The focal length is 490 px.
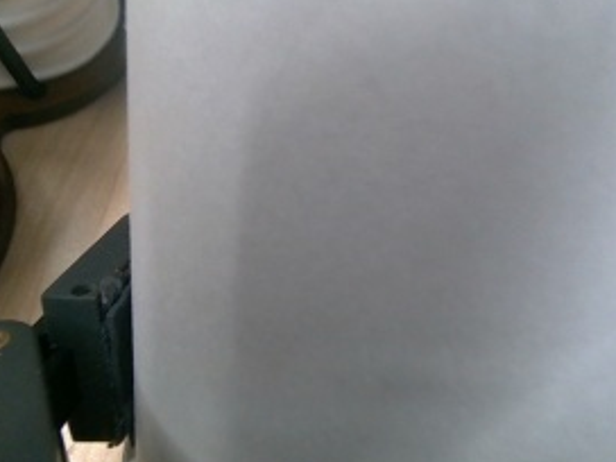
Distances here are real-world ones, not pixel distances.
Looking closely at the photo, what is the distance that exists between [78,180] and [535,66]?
0.612ft

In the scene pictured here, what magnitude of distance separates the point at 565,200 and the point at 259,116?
3.0cm

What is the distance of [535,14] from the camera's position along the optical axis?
41 millimetres

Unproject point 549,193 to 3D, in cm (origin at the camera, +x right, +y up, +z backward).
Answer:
(2.3, 0.4, -4.5)

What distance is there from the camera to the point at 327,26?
4.3 centimetres

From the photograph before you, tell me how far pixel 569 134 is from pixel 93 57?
0.658 feet

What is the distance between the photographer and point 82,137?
199mm

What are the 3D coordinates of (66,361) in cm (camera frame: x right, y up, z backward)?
(-3.4, -1.8, -7.1)

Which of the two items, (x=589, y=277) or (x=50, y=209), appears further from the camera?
(x=50, y=209)

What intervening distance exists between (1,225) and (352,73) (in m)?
0.173

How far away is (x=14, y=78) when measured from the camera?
17.8 centimetres

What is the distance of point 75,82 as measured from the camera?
19.5 centimetres

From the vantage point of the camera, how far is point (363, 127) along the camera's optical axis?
4.5 centimetres

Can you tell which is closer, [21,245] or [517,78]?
[517,78]

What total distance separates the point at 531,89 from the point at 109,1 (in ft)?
0.658

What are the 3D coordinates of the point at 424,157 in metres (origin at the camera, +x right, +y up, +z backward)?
(0.011, 0.007, -0.045)

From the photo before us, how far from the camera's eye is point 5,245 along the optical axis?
178 mm

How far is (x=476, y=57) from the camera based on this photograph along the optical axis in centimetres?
4.2

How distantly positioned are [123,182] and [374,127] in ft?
0.558

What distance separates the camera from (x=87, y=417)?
7.6 cm
